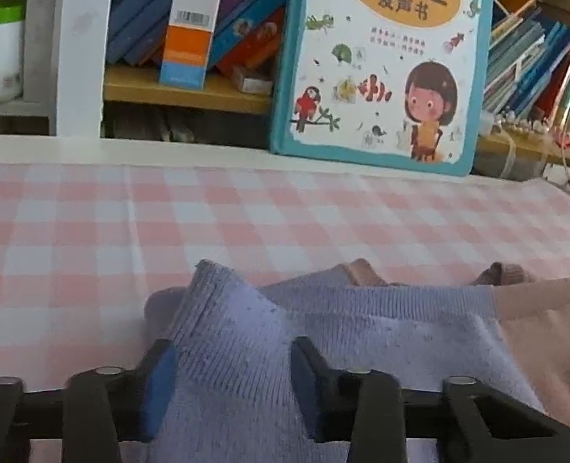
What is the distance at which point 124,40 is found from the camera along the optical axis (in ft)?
1.386

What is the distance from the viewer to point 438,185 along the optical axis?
46.9 centimetres

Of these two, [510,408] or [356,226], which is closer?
[510,408]

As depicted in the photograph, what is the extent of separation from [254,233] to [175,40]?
0.200m

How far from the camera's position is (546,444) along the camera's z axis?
6.7 centimetres

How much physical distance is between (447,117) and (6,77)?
1.486ft

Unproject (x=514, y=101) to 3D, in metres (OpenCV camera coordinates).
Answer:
(0.334, -0.184, 0.617)

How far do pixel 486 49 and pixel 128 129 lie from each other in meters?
0.399

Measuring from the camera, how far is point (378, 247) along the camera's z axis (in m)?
0.336

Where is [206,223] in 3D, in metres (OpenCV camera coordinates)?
(-0.051, -0.005, 0.310)

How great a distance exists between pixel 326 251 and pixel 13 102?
0.338 meters

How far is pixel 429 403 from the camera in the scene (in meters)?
0.091

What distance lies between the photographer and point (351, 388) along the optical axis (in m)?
0.098

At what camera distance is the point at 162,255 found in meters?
0.269

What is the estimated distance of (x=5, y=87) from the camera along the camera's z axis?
388 mm

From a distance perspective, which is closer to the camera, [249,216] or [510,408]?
[510,408]

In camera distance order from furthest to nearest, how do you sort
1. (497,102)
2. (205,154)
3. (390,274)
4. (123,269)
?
(497,102) → (205,154) → (390,274) → (123,269)

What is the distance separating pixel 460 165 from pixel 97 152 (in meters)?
0.379

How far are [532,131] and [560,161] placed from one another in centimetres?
5.9

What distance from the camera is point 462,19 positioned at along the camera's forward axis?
1.511ft

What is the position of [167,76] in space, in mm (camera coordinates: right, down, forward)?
(-104, -140, 407)

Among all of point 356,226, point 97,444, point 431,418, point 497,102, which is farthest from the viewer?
point 497,102

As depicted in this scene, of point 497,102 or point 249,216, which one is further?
point 497,102
